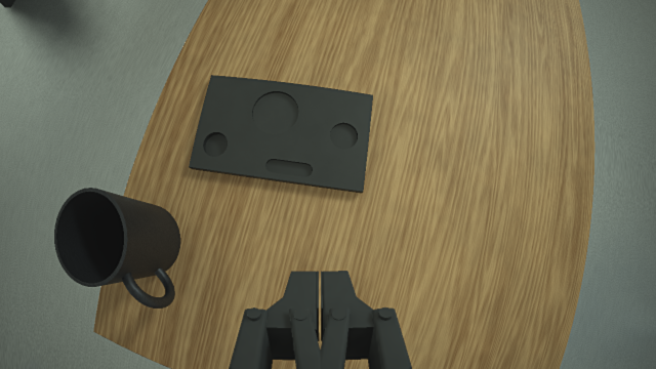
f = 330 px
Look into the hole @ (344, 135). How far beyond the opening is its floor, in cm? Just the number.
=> 0.5
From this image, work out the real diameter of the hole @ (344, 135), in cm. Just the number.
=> 2.9
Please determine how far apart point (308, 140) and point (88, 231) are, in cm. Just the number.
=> 23.9
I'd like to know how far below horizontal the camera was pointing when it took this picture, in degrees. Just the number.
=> 80
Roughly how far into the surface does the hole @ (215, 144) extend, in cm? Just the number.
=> 0.8
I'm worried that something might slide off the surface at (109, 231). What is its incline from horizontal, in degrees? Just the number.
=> 90
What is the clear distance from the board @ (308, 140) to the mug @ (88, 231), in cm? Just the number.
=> 5.2
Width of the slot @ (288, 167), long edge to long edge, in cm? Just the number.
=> 1.4
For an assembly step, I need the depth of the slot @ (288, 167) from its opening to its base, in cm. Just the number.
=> 0.5
